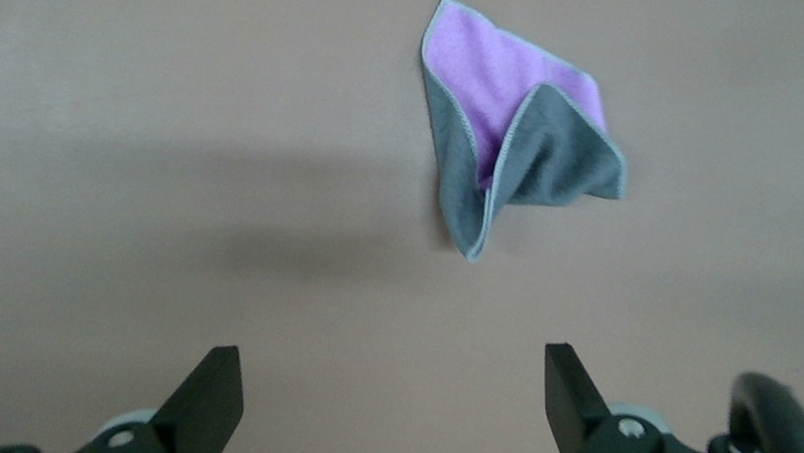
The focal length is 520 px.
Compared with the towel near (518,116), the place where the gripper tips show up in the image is lower.
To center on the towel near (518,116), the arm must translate right.
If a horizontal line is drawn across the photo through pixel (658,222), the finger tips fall below it.
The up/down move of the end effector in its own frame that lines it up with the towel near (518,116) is 0.07 meters up.
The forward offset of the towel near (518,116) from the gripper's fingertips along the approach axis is 0.29 meters.
